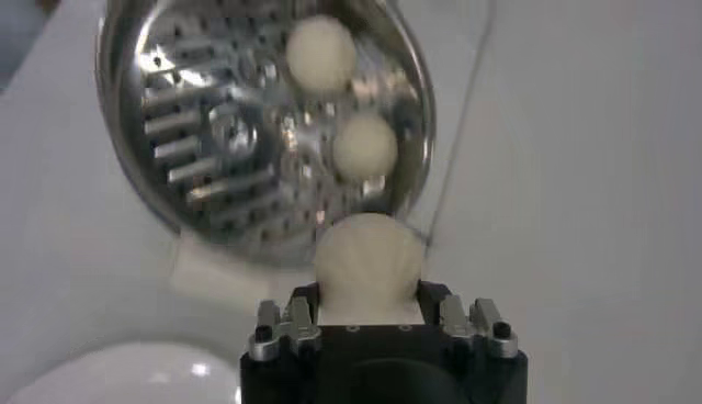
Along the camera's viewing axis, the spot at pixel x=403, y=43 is 38cm out.
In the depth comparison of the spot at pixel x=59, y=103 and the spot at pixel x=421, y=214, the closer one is the spot at pixel x=59, y=103.
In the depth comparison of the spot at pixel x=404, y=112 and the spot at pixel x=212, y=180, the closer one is the spot at pixel x=212, y=180.
